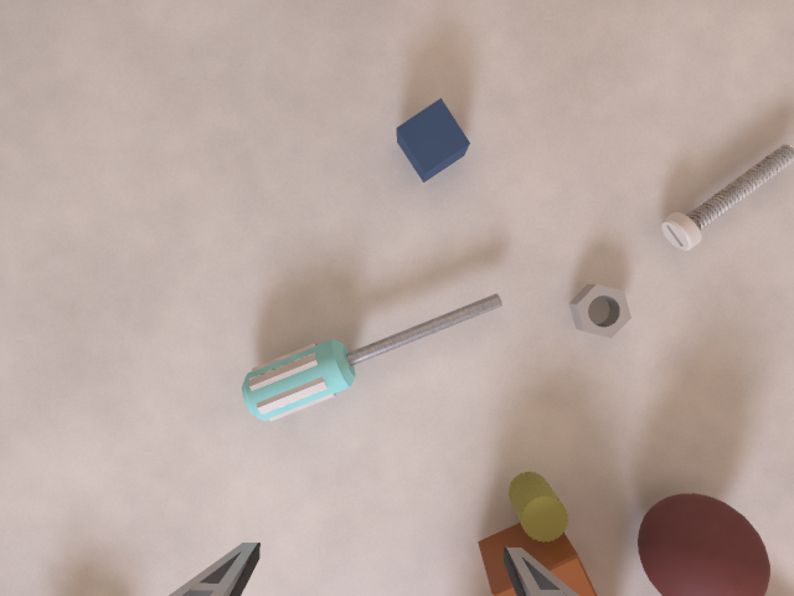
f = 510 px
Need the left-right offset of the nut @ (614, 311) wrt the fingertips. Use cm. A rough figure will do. right by 9 centimetres
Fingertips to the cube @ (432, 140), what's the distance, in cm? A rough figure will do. 14 centimetres
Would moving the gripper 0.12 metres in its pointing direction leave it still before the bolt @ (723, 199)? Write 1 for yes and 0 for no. 0
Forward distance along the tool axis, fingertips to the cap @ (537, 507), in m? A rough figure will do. 0.05 metres
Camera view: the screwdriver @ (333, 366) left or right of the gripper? left
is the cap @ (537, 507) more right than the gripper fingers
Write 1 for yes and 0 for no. 1
